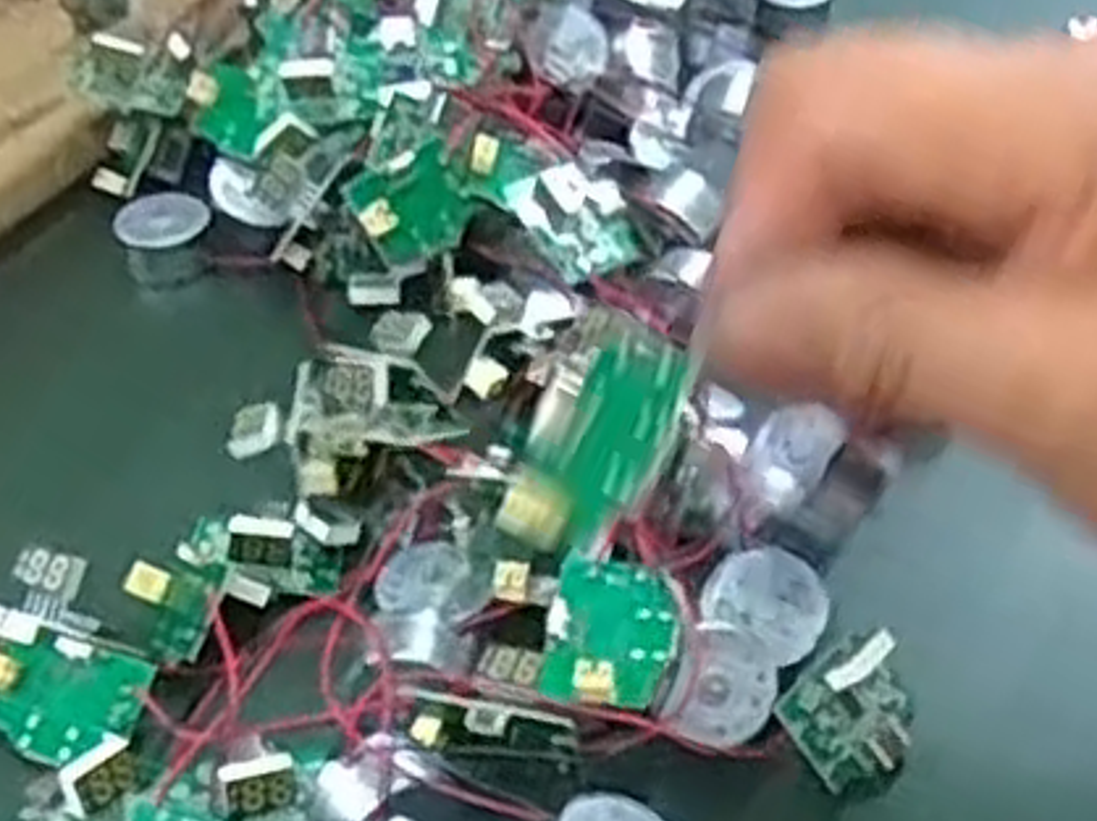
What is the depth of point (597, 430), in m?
0.219
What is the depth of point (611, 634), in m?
0.285
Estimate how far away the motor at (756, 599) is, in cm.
31.9
